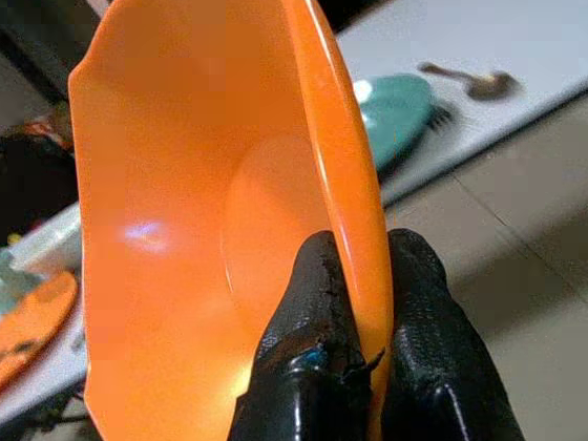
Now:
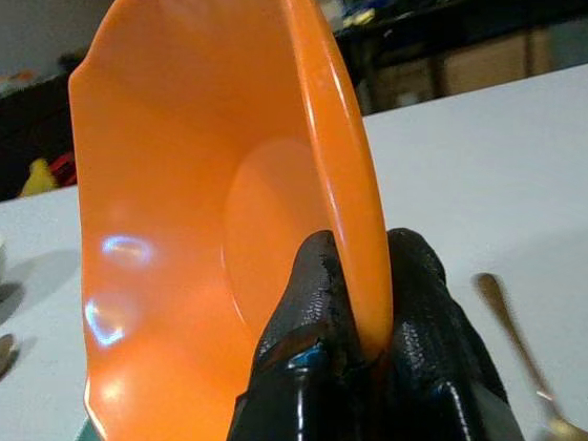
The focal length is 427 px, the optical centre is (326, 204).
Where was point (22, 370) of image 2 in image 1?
hidden
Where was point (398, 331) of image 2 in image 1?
on the gripper
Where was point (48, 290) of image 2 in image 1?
hidden
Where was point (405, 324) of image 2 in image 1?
on the gripper
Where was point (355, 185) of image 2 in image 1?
moved
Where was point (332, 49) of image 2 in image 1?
on the gripper
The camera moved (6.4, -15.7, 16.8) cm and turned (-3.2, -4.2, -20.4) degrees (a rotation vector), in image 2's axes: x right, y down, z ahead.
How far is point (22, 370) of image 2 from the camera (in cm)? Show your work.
In image 1: hidden, so can't triangulate
Depth ≈ 38.9 cm
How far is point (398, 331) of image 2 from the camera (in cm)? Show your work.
In image 1: it moves with the camera, so can't triangulate
Depth ≈ 6.1 cm
